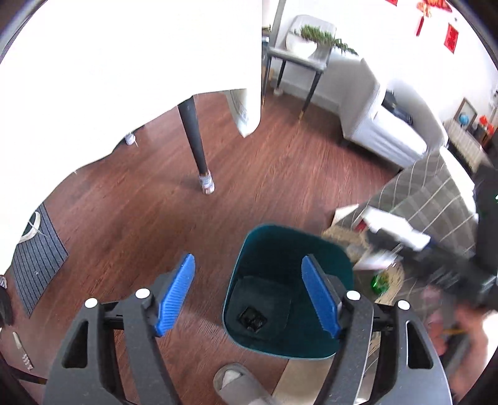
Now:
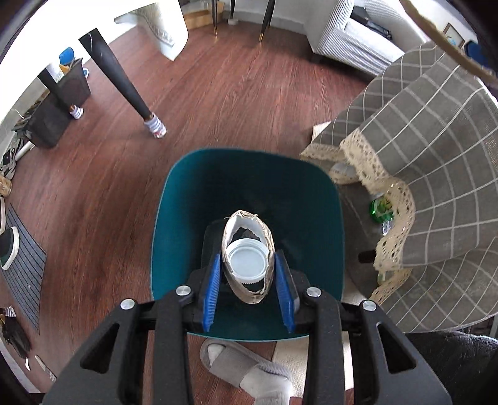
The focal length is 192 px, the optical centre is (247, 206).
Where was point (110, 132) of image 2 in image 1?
[161, 172]
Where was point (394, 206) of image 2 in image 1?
[390, 277]
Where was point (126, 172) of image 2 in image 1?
[172, 214]
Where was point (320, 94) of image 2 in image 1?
[344, 179]
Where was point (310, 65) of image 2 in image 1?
[339, 149]
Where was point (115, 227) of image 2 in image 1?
[152, 258]
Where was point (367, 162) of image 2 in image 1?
hidden
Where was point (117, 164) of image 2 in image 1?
[164, 204]
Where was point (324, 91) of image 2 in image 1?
[348, 176]
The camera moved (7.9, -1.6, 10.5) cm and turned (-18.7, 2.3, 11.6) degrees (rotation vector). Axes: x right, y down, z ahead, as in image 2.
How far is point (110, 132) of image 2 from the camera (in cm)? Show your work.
Match in image 1: (161, 172)
Lens distortion: too large to triangulate
Depth by eye ~ 54.2 cm
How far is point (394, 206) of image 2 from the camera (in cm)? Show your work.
Match in image 1: (390, 277)
Lens distortion: too large to triangulate
Depth by eye ~ 21.3 cm
